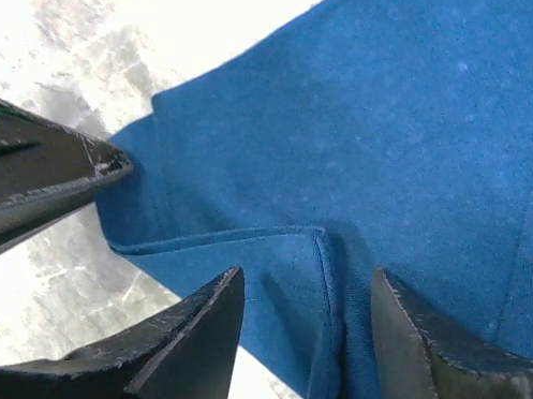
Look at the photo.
> Does the blue cloth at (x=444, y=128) sit on the left-hand side of the gripper in this picture?
no
> Along the approach direction, how far must the gripper still advance to reach the blue cloth (m)?
0.037 metres
